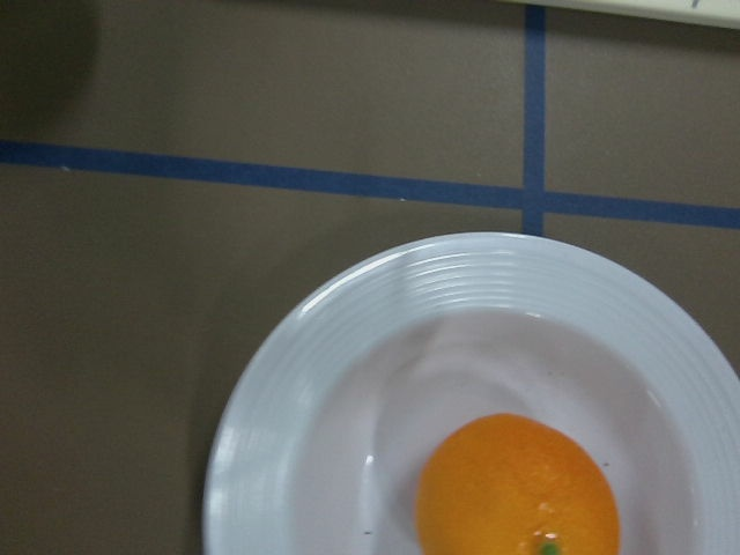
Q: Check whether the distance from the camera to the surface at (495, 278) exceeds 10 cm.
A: Yes.
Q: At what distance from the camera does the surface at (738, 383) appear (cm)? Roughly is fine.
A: Around 21 cm.
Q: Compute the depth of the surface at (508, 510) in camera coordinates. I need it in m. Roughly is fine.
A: Around 0.18 m.
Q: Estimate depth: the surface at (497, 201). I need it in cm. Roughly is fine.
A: Around 25 cm.
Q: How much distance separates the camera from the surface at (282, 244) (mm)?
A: Around 239 mm.
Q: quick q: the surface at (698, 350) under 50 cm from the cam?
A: Yes.
